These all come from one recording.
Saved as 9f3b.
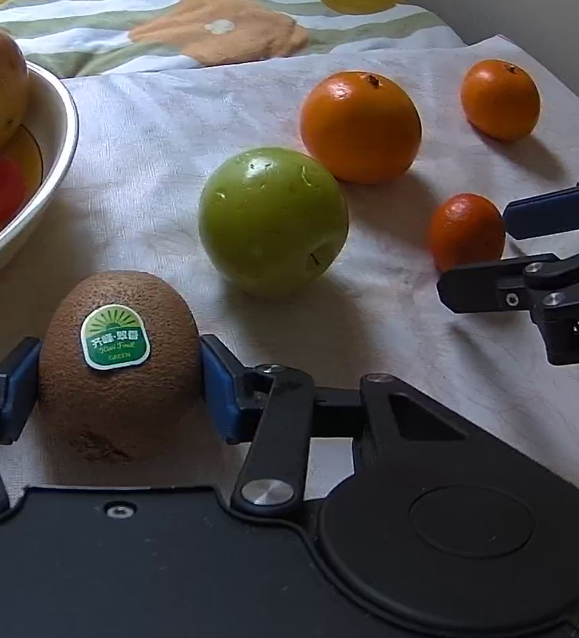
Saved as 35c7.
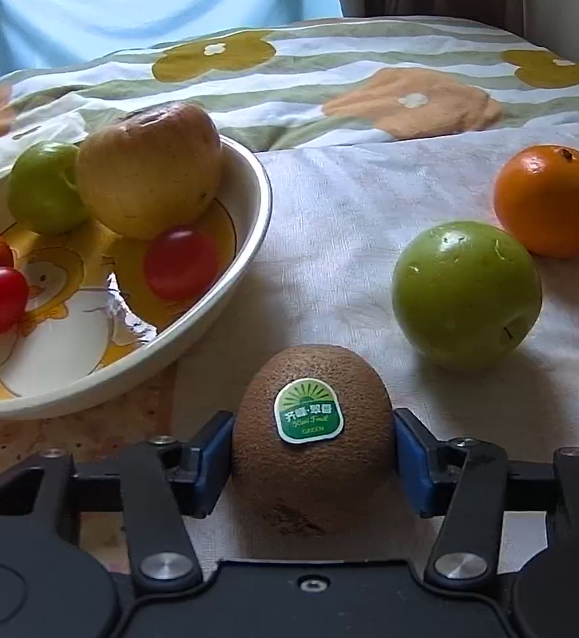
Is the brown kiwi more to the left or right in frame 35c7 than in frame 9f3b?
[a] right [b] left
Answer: a
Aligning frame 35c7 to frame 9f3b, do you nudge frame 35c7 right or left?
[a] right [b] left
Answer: b
